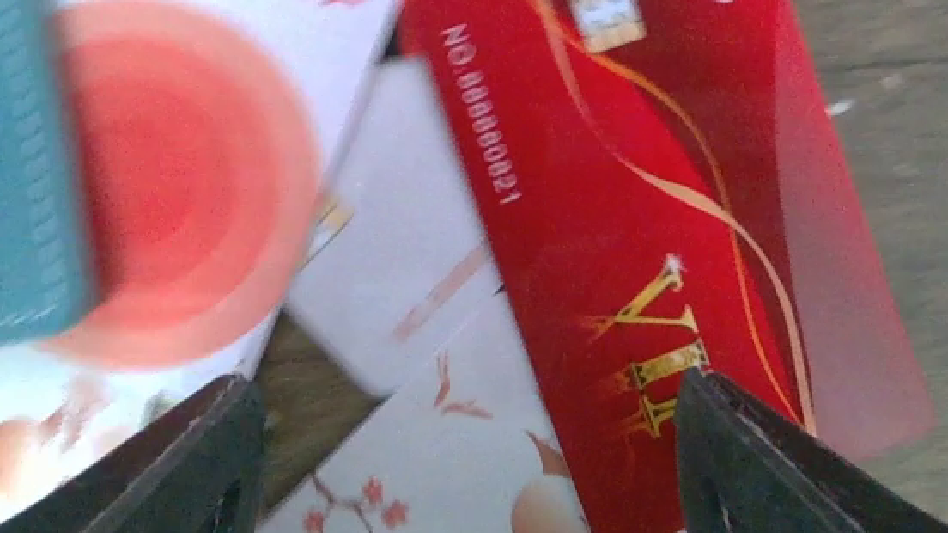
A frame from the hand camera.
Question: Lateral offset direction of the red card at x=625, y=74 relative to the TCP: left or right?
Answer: right

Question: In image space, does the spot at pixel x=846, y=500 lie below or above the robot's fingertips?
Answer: below

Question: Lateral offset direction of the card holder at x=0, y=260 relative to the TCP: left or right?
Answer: left

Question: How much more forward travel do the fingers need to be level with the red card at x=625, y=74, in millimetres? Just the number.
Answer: 18

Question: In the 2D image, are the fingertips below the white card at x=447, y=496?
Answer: no

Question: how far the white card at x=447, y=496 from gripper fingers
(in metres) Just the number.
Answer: 0.010

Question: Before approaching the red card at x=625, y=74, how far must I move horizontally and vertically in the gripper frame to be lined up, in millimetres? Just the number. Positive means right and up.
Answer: (21, 45)

